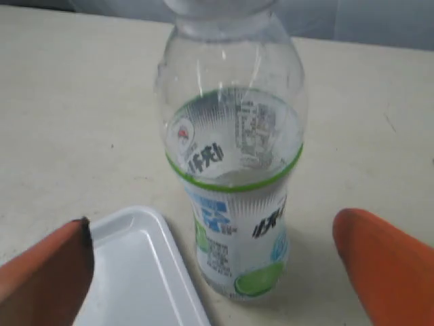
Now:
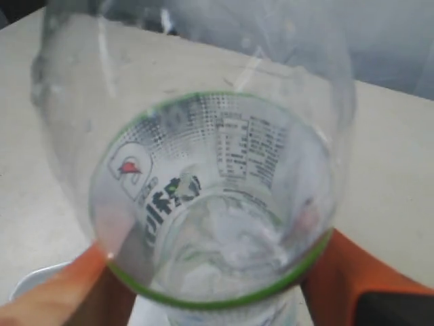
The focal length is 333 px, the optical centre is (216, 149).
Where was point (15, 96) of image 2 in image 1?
out of view
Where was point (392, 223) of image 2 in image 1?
[313, 177]
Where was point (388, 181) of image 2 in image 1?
[304, 132]
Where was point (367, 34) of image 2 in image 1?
out of view
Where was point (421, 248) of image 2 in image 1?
[347, 199]
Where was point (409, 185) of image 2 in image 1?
[327, 132]
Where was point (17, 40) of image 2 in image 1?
out of view
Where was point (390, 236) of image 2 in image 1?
[312, 192]
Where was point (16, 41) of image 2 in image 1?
out of view
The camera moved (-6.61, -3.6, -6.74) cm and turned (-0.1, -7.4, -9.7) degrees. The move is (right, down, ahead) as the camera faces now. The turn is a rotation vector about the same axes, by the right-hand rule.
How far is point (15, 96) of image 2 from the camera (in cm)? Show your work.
Match in image 1: out of view, so can't triangulate
Depth by eye ≈ 54.8 cm
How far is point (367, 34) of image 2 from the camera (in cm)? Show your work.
Match in image 1: out of view, so can't triangulate
Depth by eye ≈ 53.2 cm
